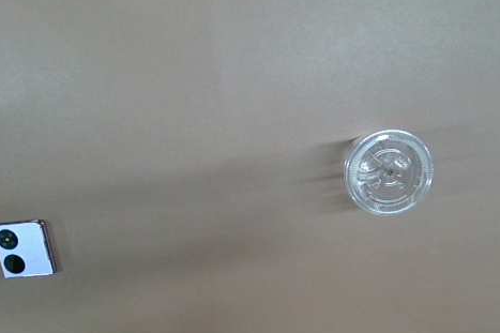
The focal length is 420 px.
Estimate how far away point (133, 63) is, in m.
0.563
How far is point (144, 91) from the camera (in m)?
0.573
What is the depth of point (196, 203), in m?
0.616
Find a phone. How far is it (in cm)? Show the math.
Position in the image: (25, 248)
Endpoints: (16, 222), (31, 277)
Size in the image = √((31 - 16)² + (277 - 222)²) = 57 px
True size ≈ 8.7 cm
Distance from the camera = focal length × true size / size in the image = 420 × 8.7 / 57 = 64.1 cm
